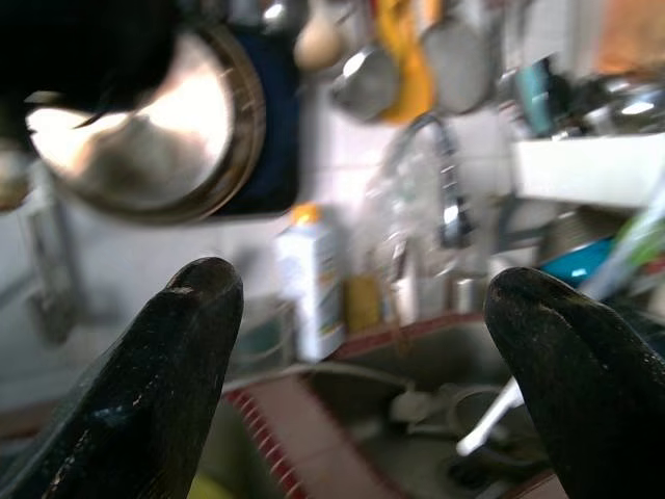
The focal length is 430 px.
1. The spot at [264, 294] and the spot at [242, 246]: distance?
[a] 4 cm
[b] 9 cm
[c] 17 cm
b
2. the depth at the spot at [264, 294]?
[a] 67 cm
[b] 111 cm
a
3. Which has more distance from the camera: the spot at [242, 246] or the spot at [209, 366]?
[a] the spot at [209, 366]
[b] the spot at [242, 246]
b
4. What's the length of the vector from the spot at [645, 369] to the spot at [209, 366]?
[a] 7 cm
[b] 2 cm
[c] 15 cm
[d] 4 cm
a
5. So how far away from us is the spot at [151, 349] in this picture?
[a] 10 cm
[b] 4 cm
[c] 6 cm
c
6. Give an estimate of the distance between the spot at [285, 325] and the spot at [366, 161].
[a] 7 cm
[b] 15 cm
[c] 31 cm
c
